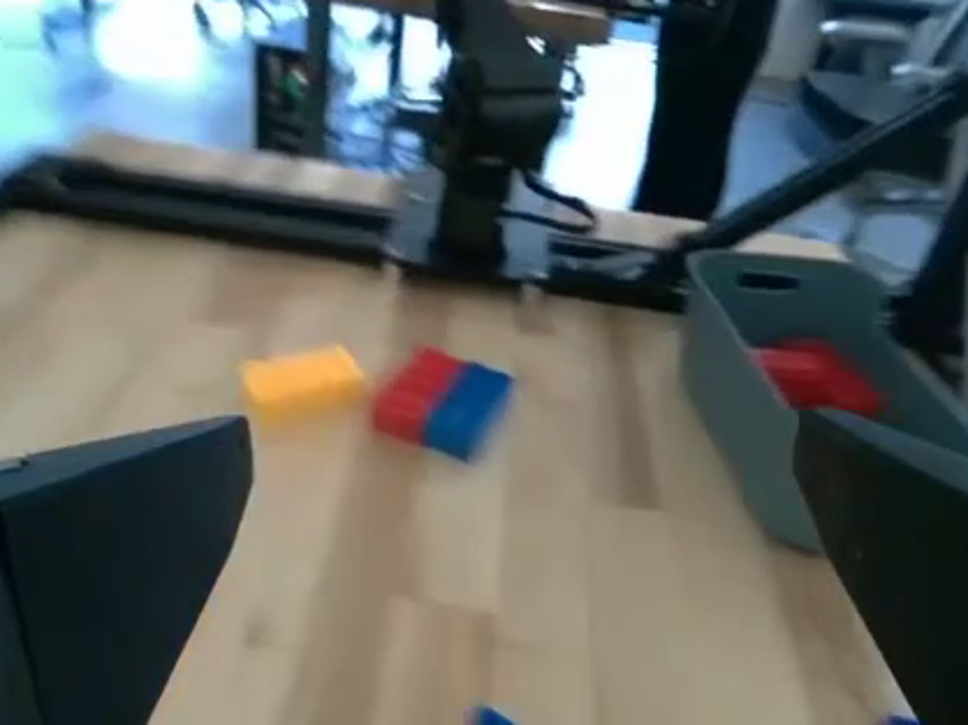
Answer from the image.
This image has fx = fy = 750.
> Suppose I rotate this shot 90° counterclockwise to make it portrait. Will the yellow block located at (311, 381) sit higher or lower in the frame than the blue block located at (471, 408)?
lower
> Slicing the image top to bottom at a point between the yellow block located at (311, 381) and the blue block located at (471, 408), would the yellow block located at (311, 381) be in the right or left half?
left
